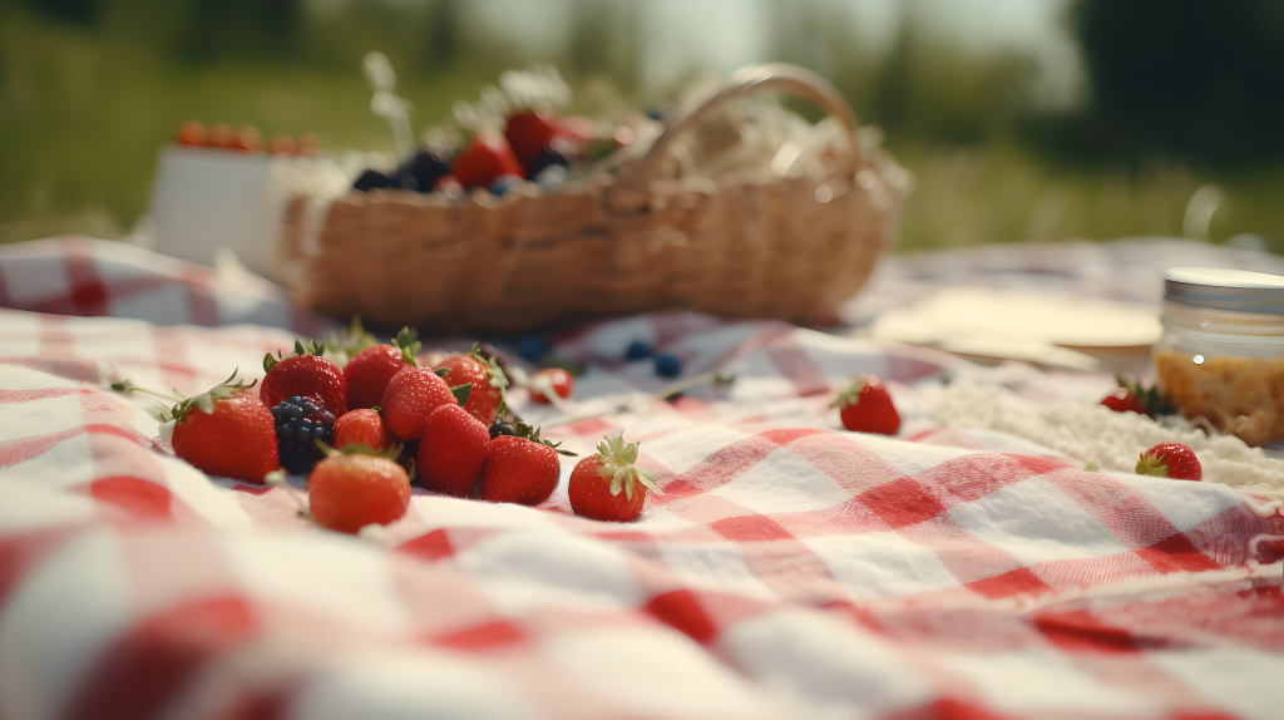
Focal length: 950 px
What's the camera's distance to the white container? Answer in cm. Don't use digits.

sixty-one centimetres

How much distance separates the camera from point [30, 143]? Answer in cm. Don't use digits.

eighty-three centimetres

What's the depth of point [55, 49] in this frame? Answer in cm. Don't use digits.

eighty-four centimetres

Compute the depth of the wicker basket in camera coordinates. Answer in cm. Don't use digits.

fifty-three centimetres

Does the gap between the lens and the strawberry at pixel [223, 433] exceed 40 centimetres? Yes or no?

no

How far does the pile of berries at pixel [398, 434] lie from the point of view of this shot? Answer in cm. Don't use digits.

thirty-two centimetres

